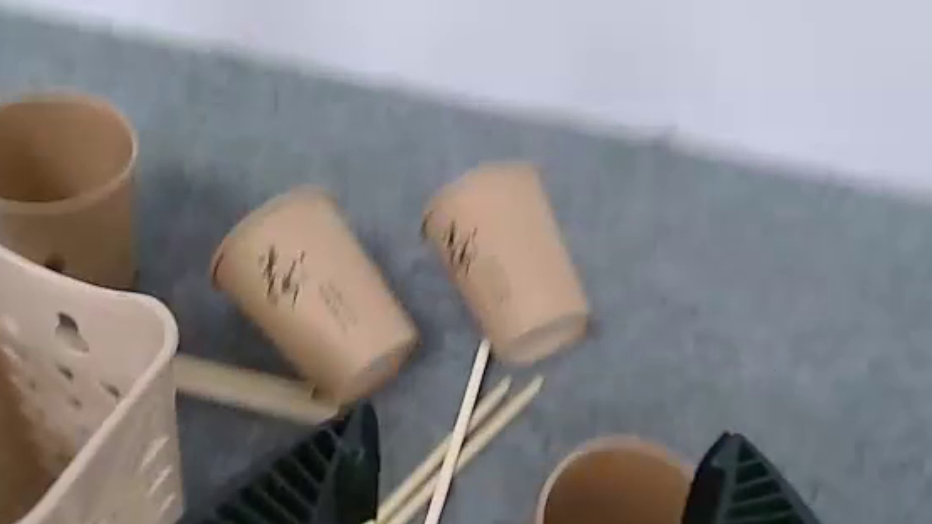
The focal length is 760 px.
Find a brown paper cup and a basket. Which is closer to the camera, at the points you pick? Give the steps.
Brown paper cup: at (293, 264), depth: about 33.9 cm
Basket: at (34, 474), depth: about 28.3 cm
Compare the depths: 28.3 < 33.9
Answer: basket
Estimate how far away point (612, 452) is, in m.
0.286
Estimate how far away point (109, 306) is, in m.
0.196
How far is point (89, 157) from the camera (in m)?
0.367
